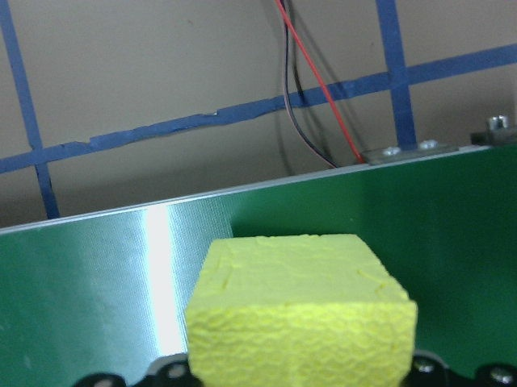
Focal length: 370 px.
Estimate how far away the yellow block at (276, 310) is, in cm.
10.5
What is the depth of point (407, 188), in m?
0.149
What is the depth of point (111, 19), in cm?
23.3
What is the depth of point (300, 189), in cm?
15.7
